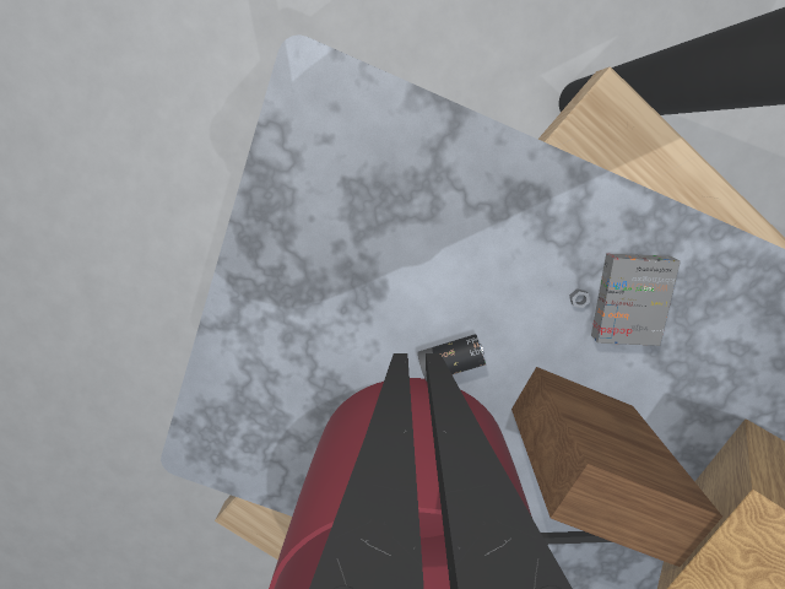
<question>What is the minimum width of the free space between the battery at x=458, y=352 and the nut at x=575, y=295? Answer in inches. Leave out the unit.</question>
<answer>3</answer>
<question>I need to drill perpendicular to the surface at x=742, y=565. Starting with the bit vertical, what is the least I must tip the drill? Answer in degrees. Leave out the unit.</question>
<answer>37</answer>
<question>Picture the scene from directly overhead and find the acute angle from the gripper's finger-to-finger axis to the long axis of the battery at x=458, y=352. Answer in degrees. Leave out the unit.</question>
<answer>20</answer>
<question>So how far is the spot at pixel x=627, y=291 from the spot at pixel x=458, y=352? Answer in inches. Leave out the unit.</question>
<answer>5</answer>
